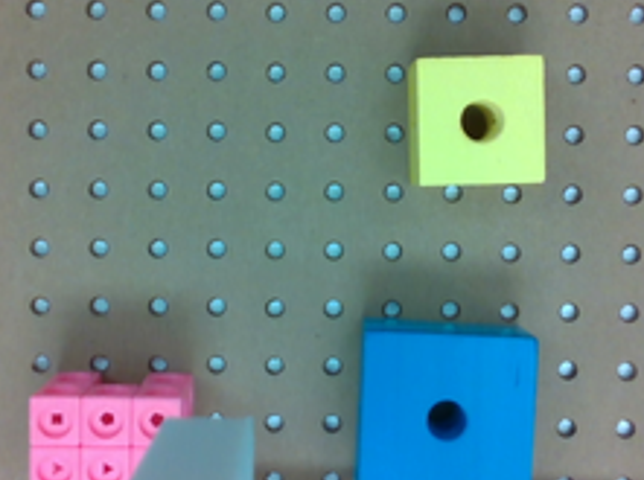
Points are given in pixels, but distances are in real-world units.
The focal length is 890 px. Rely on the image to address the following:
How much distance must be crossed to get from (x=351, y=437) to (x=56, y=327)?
136mm

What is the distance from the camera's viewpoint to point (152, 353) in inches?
15.19

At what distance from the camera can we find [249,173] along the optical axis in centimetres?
38.0

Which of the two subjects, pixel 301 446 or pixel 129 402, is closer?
pixel 129 402

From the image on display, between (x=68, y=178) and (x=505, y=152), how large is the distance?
182 millimetres

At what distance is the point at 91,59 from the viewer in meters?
0.37

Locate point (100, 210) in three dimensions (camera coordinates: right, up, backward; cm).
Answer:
(-9.5, 1.2, -38.0)

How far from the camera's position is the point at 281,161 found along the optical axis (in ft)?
1.24

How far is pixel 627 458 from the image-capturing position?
0.40 meters

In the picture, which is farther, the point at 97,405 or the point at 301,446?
the point at 301,446

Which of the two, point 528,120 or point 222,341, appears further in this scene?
point 222,341

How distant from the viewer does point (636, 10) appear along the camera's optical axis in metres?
0.38

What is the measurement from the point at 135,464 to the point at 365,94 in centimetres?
17.7

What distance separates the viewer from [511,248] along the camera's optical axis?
15.23 inches

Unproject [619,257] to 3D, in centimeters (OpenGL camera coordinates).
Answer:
(12.6, -0.7, -38.7)

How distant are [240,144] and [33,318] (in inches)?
4.59

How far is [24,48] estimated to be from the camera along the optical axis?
373mm

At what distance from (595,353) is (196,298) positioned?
0.17m

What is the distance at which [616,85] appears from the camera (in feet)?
1.25

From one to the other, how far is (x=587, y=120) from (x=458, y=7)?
0.237 feet

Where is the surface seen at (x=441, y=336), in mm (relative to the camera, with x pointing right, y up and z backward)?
(47, -38, -355)
